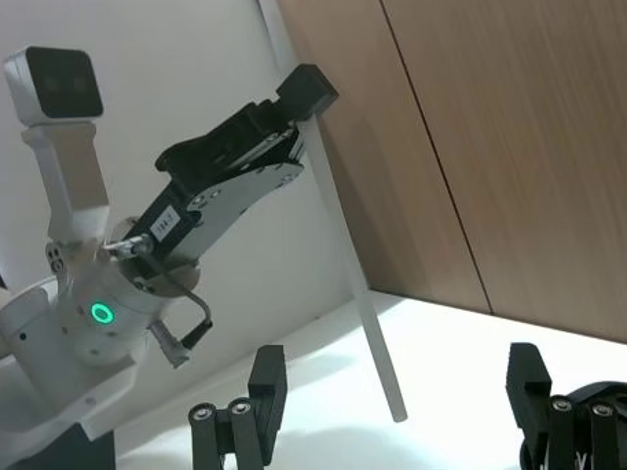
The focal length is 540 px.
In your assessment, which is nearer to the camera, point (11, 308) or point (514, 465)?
point (11, 308)

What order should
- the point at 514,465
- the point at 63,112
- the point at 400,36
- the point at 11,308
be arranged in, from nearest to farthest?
the point at 63,112
the point at 11,308
the point at 514,465
the point at 400,36

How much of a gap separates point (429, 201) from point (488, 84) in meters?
0.216

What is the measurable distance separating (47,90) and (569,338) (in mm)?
535

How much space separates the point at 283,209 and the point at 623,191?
580mm

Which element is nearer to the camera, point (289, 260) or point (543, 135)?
point (543, 135)

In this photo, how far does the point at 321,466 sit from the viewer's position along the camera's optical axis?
1.778ft

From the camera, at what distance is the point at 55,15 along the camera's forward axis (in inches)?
31.03

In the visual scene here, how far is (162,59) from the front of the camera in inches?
33.32

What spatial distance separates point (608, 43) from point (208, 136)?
0.334m

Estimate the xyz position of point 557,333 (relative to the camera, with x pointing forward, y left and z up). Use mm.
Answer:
(588, -276, -112)

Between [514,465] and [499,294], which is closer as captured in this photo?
[514,465]

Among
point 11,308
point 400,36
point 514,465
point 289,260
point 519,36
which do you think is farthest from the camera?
point 289,260

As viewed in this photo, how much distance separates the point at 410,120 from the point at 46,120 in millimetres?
463

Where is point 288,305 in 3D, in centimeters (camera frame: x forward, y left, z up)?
(93.8, 4.2, -12.2)

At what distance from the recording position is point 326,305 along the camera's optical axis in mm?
965

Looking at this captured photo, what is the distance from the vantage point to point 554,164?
0.501m

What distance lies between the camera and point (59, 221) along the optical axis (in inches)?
13.22

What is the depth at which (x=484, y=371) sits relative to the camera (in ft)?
1.871

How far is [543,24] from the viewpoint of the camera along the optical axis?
445mm

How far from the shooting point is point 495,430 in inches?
18.65

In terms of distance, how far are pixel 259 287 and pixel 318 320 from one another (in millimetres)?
115

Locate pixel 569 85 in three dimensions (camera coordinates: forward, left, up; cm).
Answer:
(44.9, -22.2, 12.9)
